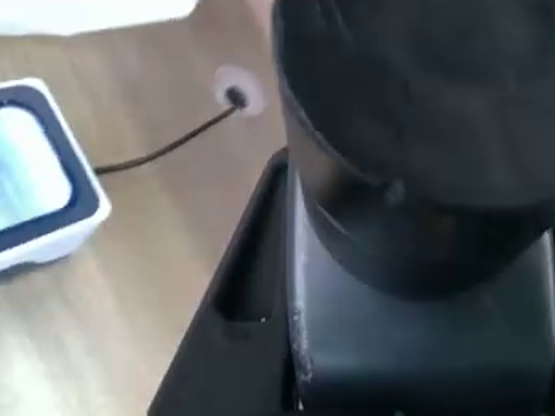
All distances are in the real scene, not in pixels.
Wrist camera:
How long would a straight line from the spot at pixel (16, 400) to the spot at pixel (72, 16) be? 25.6 centimeters
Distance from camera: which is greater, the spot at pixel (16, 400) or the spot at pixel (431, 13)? the spot at pixel (16, 400)
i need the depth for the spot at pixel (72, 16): 38.4 centimeters
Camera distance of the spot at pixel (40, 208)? 28.4 centimeters
